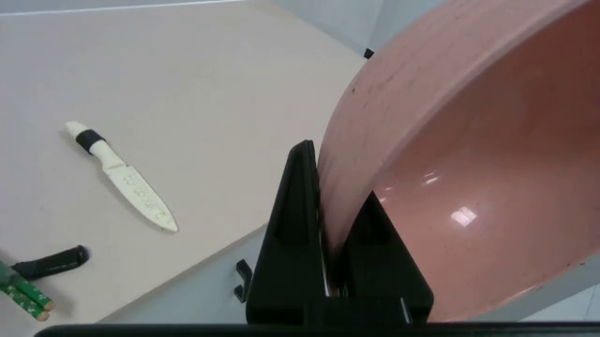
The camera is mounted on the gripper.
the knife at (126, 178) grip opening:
2.4cm
